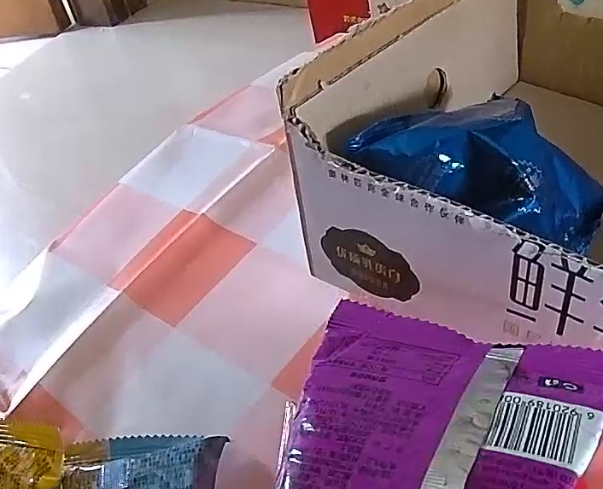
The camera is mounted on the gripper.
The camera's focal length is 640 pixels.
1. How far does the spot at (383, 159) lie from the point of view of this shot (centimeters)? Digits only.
21.7
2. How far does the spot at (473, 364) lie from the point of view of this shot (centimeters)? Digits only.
14.4
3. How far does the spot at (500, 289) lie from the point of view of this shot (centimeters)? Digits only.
19.1
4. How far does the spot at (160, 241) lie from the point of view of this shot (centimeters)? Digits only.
31.2
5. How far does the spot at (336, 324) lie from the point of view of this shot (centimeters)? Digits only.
16.5
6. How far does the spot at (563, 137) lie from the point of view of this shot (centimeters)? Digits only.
30.8
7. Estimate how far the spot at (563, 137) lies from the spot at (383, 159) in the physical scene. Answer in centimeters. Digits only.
14.2
